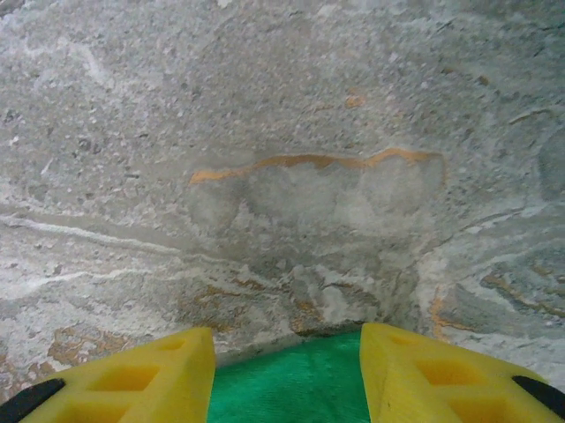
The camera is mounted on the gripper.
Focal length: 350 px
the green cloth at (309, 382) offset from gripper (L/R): Right: 0.6 centimetres
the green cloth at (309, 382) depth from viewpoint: 9.9 centimetres
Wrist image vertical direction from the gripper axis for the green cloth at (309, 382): Down
